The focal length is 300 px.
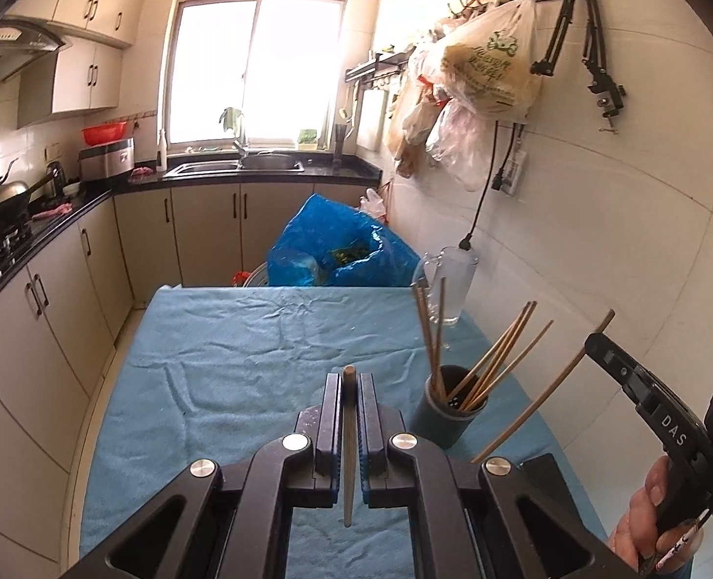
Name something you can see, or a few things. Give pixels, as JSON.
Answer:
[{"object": "black countertop", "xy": [59, 221]}]

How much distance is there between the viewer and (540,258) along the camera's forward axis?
0.57 metres

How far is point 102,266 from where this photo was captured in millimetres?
1081

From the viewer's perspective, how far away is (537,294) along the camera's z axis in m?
0.59

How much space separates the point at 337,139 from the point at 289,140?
34.5cm

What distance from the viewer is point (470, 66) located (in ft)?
1.52

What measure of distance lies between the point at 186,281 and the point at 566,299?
1730 millimetres

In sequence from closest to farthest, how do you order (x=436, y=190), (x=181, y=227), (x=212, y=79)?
(x=436, y=190) < (x=181, y=227) < (x=212, y=79)

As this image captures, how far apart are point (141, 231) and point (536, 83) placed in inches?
69.05

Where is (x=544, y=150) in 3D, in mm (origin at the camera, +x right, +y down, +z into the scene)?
(419, -316, 521)

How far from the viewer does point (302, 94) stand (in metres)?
1.68

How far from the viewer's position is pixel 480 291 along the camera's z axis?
2.573ft

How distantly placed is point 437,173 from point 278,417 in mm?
921

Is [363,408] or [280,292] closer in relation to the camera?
[363,408]

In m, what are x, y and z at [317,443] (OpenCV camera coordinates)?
(-0.011, 0.044, 0.078)

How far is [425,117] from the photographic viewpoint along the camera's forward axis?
2.876 feet

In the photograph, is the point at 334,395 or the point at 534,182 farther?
the point at 534,182

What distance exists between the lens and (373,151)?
5.034 feet
